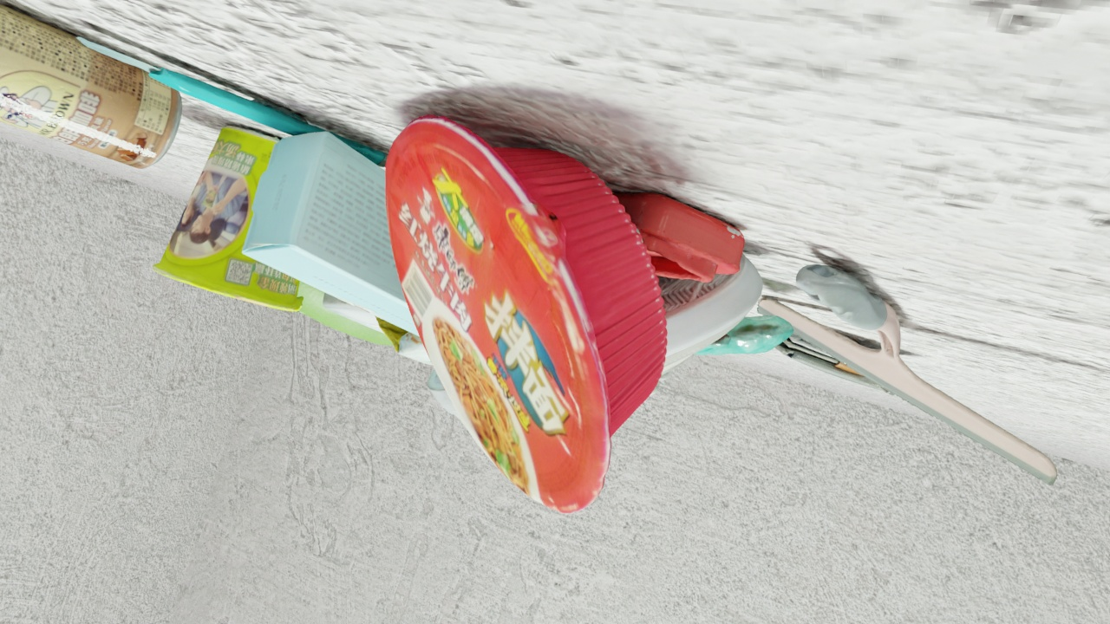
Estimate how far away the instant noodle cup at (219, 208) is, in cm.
62.2
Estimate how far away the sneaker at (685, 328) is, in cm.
52.8
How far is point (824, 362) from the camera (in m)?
0.776
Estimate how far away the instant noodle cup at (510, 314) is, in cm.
38.3
